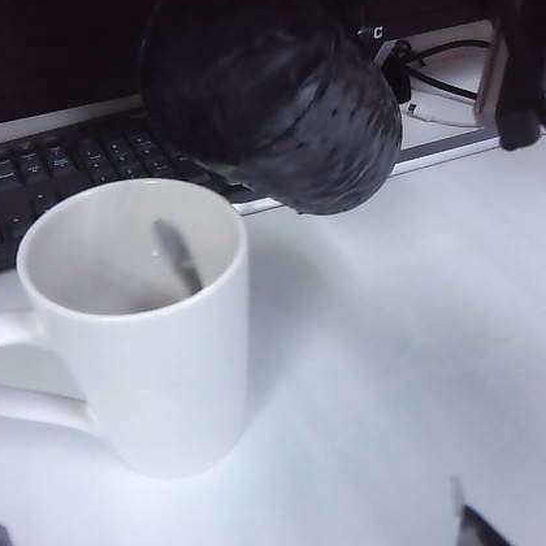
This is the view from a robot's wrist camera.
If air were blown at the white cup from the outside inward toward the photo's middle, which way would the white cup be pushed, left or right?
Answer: right
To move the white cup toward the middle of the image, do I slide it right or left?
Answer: right
